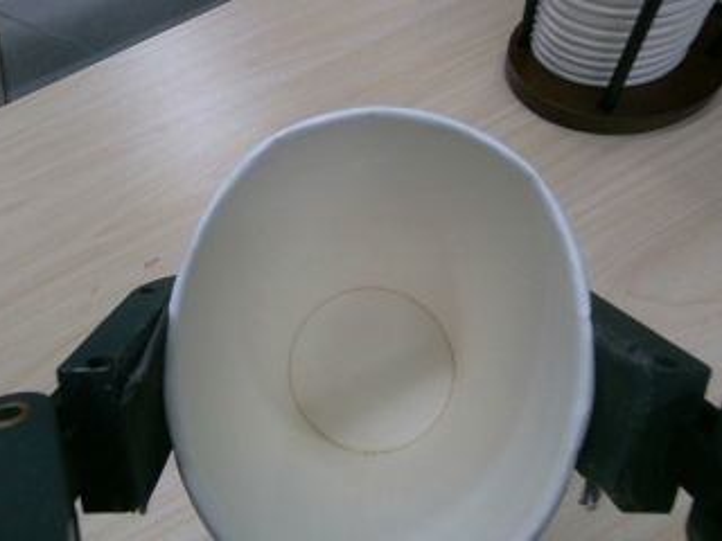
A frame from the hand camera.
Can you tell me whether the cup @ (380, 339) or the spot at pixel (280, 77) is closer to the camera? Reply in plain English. Pretty sure it's the cup @ (380, 339).
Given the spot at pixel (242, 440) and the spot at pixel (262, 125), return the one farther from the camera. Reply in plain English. I'd go with the spot at pixel (262, 125).
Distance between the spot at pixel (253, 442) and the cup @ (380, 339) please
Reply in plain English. I get 43mm.
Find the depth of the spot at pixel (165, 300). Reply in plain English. Looks like 81mm.
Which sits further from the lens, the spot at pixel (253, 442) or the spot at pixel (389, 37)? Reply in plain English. The spot at pixel (389, 37) is further.
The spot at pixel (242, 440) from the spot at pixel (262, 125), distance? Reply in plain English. Close to 229mm.
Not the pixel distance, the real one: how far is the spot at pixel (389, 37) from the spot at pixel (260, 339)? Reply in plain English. About 266mm.
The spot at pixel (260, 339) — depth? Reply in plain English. Its depth is about 103mm.
